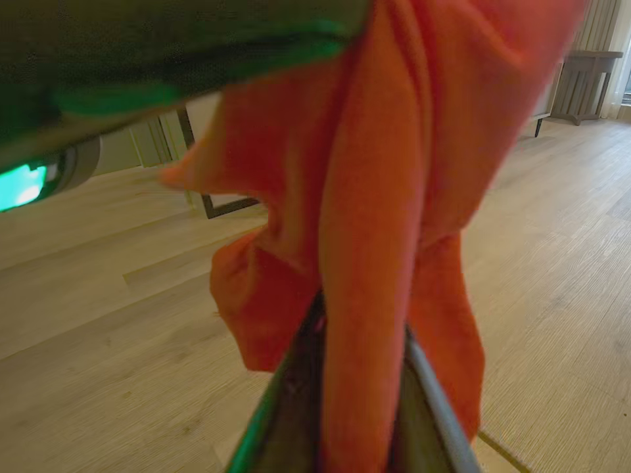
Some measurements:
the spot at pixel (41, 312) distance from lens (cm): 102.6
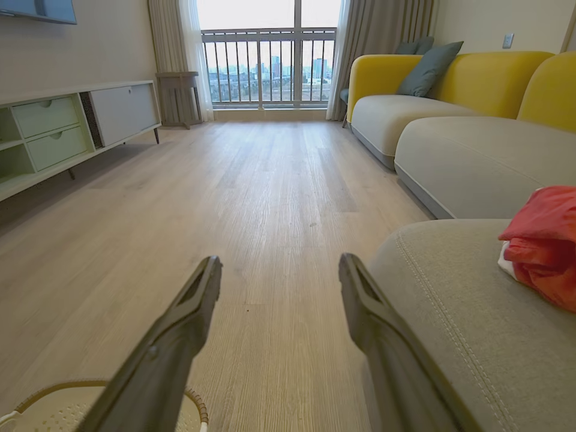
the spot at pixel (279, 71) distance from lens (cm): 385.1
